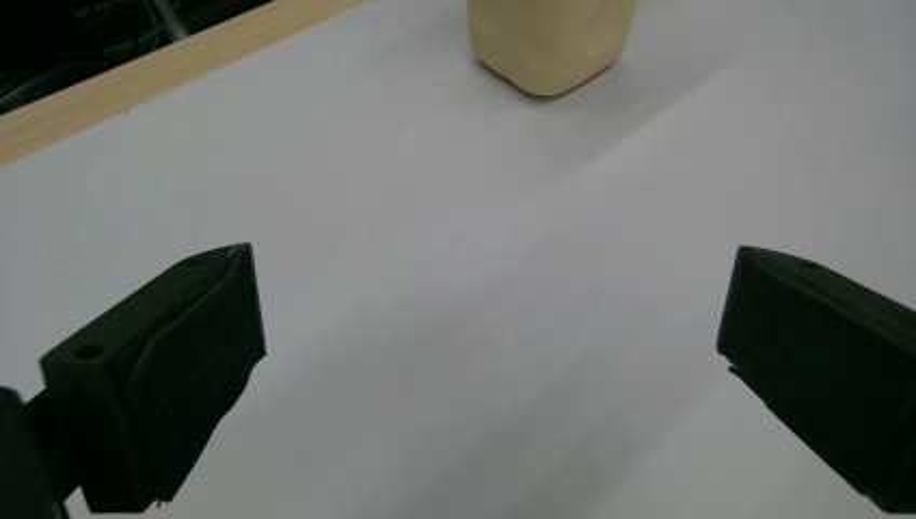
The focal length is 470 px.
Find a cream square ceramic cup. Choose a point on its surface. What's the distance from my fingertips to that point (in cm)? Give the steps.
Where the fingertips would meet: pixel (498, 290), depth ~ 11.4 cm
Cream square ceramic cup: pixel (547, 42), depth ~ 25.9 cm
Ahead = object depth - fingertip depth = 25.9 - 11.4 = 14.5 cm
Right of the fingertips ~ 4.0 cm
Down from the fingertips ~ -12.8 cm
Total distance = sqrt(ahead**2 + right**2 + down**2) = sqrt(14.5**2 + 4.0**2 + (-12.8)**2) = 19.8 cm
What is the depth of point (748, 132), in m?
0.271
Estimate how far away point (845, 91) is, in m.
0.285
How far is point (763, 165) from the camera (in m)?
0.257
